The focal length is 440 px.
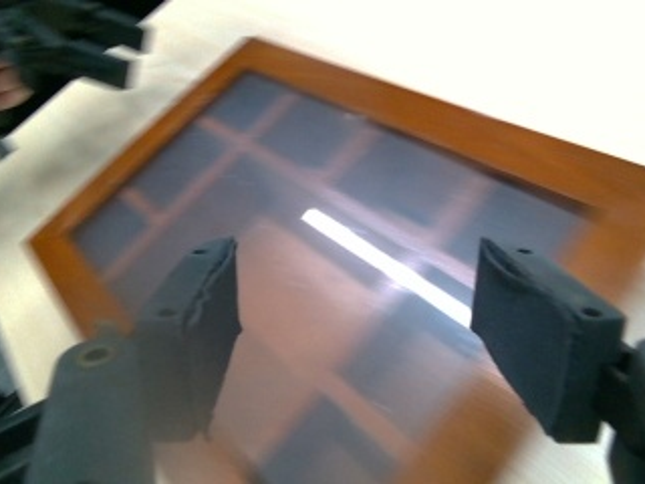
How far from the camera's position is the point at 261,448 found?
20.8 centimetres

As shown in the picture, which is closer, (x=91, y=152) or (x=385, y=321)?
(x=385, y=321)

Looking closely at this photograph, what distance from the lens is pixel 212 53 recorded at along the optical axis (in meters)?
0.420

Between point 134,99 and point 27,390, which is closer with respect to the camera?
point 27,390

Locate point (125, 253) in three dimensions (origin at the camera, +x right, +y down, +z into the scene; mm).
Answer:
(-140, 8, 310)

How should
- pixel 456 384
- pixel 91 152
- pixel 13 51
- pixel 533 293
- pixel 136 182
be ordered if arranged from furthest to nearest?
pixel 91 152 > pixel 136 182 > pixel 13 51 > pixel 456 384 > pixel 533 293

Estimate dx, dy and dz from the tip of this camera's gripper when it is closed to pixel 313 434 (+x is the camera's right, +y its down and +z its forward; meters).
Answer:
(-0.012, 0.084, 0.092)

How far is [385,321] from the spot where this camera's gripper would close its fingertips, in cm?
11.8

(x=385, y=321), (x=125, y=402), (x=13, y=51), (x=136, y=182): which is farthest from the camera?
(x=136, y=182)

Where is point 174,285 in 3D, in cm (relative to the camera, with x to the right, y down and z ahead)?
(-2.7, 0.8, 8.0)

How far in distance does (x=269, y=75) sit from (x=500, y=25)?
181mm

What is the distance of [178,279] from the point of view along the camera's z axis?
82mm

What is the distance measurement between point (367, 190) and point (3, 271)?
299mm

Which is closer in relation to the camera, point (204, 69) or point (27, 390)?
point (27, 390)

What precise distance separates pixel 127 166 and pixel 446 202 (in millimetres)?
264

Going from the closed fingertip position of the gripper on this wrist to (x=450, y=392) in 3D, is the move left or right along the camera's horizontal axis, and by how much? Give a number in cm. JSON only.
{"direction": "right", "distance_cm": 5.0}

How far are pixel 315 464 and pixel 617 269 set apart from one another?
6.44 inches

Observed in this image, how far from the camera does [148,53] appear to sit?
46.2cm

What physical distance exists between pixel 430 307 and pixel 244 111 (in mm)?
223

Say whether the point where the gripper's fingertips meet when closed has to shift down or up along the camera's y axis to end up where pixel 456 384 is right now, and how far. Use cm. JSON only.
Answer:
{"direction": "down", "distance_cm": 5.7}

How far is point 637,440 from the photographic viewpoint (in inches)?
2.46

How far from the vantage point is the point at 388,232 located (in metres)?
0.250

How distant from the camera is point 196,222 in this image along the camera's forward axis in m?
0.304

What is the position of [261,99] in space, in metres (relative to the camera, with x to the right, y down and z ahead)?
(-0.050, -0.115, 0.353)

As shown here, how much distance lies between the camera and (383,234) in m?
0.250

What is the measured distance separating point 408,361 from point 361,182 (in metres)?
0.116

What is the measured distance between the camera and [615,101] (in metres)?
0.247
